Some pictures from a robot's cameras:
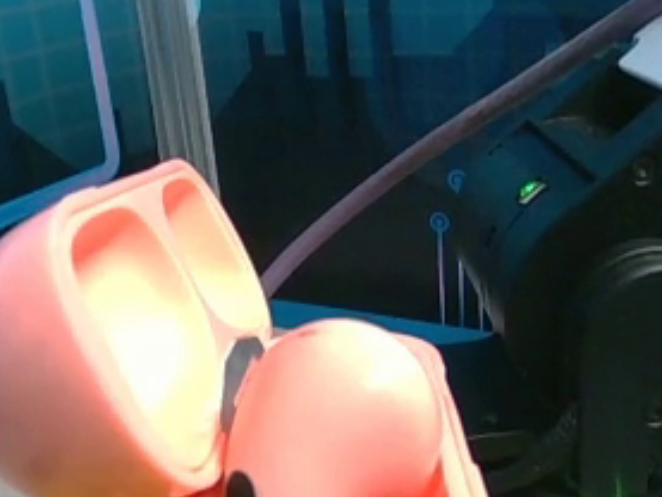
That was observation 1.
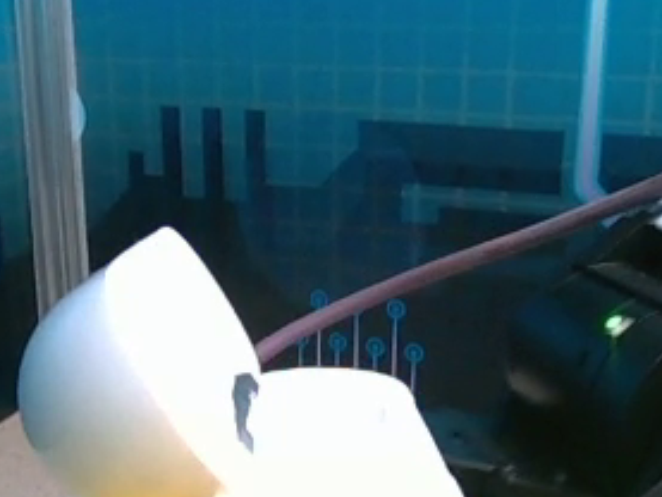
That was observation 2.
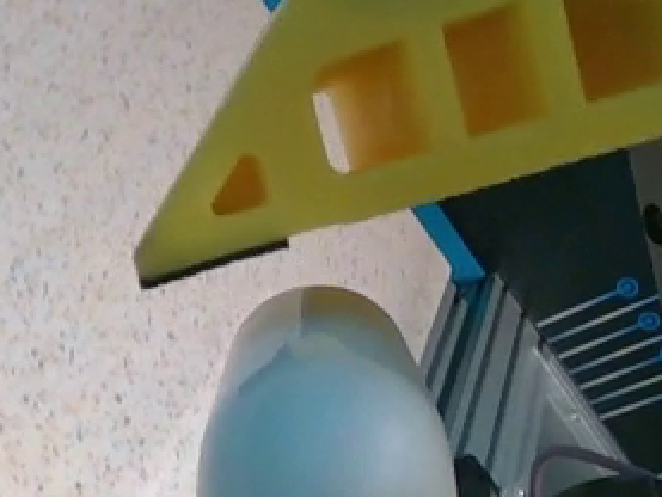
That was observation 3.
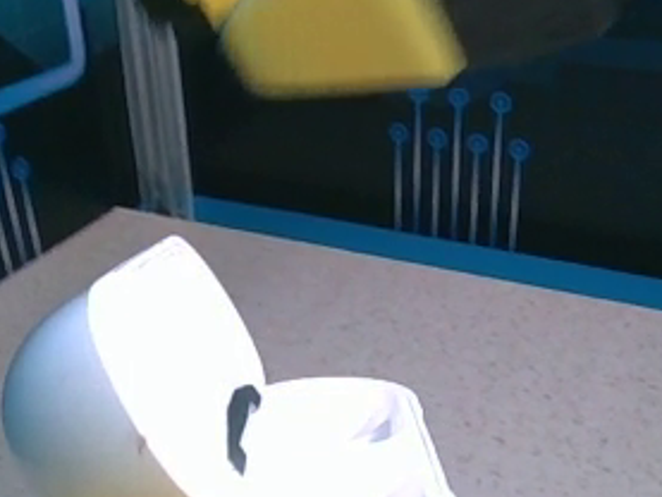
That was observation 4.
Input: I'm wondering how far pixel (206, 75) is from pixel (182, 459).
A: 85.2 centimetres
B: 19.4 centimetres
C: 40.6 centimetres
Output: A
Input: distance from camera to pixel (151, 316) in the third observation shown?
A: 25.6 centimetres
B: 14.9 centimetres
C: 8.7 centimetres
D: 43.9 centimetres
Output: D
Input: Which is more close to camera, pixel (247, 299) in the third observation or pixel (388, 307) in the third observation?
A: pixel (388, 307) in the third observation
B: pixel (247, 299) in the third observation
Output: B
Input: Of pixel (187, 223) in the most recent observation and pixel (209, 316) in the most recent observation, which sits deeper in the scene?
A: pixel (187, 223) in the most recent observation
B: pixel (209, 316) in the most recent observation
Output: A
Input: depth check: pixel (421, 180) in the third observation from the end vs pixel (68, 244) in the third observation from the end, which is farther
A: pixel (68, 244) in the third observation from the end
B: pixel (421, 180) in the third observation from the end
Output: A
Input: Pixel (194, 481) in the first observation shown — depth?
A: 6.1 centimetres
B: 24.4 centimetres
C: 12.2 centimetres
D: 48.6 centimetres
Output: A
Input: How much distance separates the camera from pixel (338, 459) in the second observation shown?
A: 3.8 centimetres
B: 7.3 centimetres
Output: B
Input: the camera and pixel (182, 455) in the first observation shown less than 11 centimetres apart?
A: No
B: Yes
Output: B
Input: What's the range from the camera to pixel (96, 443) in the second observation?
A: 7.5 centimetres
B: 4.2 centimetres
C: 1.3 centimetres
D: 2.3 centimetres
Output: A
